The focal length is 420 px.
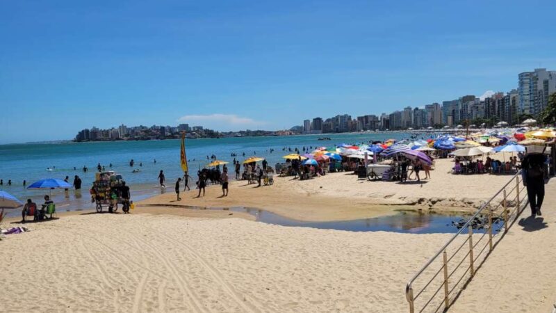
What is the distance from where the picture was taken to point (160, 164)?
195 ft

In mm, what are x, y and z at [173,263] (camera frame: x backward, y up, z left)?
(-9633, -2428, 2381)

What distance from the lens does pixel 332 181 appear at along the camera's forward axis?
25062 mm

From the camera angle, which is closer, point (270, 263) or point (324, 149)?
point (270, 263)

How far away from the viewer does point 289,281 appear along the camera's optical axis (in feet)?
26.8

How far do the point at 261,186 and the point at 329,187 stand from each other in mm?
4778

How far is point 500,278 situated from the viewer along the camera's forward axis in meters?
6.83

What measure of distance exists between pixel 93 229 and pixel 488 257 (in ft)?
39.1

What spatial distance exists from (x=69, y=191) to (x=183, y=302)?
90.6ft

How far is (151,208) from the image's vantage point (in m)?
20.4

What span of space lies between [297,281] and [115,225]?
9.32 m

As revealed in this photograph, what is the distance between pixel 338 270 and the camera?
28.3 ft

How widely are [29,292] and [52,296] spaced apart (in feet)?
2.11

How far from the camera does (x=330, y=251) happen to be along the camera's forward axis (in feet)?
33.1

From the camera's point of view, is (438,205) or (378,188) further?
(378,188)

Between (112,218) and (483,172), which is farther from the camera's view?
(483,172)

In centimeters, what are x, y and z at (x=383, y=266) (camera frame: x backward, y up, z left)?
(-868, -224, -216)

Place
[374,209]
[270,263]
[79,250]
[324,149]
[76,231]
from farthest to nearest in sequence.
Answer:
[324,149] → [374,209] → [76,231] → [79,250] → [270,263]

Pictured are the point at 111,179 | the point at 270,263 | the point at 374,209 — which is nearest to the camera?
the point at 270,263

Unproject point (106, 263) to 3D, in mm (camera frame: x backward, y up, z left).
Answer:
(-9852, -2483, 3988)

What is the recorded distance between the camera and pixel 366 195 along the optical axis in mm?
19438

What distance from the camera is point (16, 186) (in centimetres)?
3803

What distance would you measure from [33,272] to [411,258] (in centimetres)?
827
